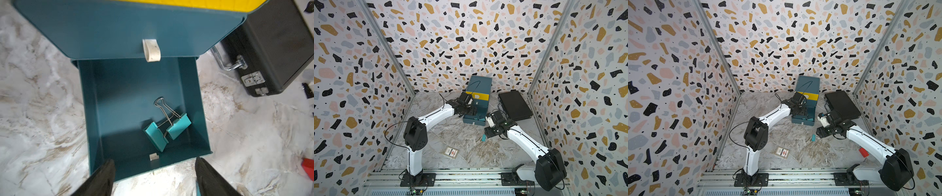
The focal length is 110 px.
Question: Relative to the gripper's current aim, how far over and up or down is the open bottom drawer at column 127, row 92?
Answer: left: 55 millimetres, up: 5 millimetres

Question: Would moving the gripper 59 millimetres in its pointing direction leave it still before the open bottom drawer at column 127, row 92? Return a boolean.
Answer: true

